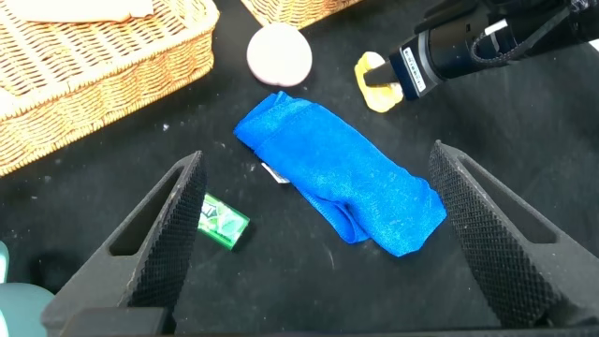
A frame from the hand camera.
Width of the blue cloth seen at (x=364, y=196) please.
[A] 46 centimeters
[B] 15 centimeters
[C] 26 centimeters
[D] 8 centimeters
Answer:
D
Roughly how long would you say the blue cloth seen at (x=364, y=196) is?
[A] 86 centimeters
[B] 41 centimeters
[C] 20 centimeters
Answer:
C
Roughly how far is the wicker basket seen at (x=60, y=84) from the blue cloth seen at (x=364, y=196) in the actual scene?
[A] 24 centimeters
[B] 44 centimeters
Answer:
A
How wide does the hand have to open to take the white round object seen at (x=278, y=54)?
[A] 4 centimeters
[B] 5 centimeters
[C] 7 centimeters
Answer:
C
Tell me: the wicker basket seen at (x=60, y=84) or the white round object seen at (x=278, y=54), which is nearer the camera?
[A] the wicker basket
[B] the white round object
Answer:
A
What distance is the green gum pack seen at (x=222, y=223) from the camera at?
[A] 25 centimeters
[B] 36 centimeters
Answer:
A
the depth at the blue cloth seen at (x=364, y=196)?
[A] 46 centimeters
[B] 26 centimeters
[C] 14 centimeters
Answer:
B
